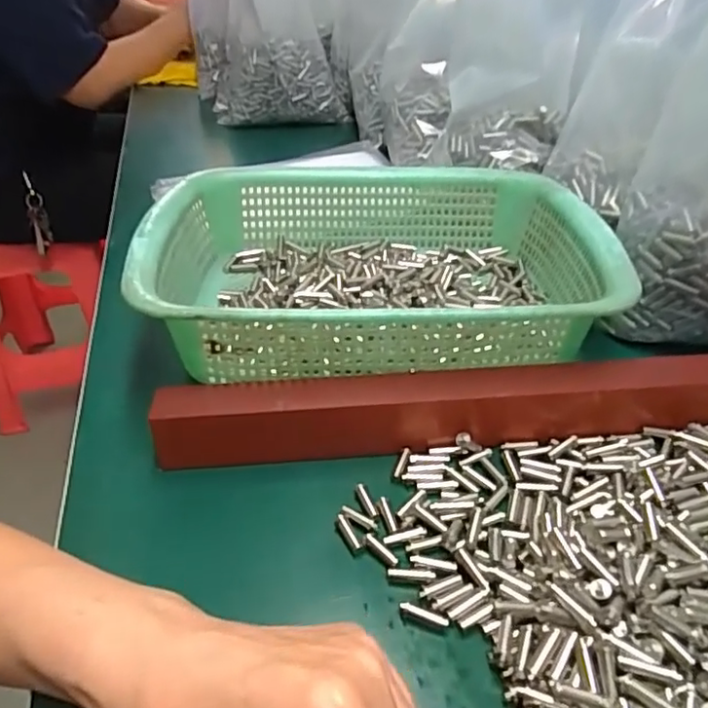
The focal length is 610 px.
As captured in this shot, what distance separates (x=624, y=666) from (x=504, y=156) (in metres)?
0.420

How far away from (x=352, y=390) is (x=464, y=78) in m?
0.356

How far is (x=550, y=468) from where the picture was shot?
32.5 cm

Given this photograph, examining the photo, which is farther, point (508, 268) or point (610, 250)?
point (508, 268)

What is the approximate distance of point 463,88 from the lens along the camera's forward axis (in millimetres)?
544

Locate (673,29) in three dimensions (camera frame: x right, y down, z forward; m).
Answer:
(0.199, -0.202, 0.370)

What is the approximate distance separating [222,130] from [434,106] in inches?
13.56

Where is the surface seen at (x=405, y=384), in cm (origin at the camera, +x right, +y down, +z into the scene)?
(2.8, 1.6, 33.2)

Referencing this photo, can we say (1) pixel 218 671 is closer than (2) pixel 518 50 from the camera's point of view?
Yes

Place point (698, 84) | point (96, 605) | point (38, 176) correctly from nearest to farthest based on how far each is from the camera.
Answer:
point (96, 605) < point (698, 84) < point (38, 176)

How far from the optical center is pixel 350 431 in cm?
33.0

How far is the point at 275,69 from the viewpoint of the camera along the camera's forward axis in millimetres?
776

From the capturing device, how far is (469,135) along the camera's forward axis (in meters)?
0.539

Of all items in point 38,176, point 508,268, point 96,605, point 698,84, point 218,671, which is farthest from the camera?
point 38,176

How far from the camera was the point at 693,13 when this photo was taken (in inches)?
14.02

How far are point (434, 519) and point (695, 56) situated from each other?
313 mm

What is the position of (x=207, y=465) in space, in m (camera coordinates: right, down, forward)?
(-0.079, 0.059, 0.336)

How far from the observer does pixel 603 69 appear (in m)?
0.467

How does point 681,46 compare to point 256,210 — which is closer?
point 681,46

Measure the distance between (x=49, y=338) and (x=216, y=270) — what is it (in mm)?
1475

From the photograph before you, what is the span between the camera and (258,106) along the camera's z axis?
0.814 m

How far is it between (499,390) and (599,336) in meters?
0.147

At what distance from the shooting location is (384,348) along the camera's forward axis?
349mm
